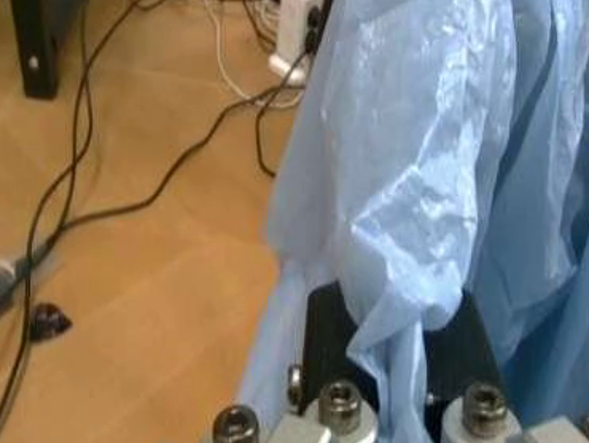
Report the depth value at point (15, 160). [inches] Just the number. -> 37.3
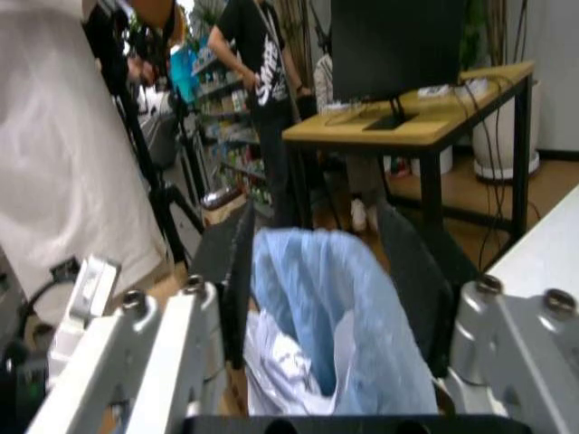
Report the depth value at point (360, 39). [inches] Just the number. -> 48.8
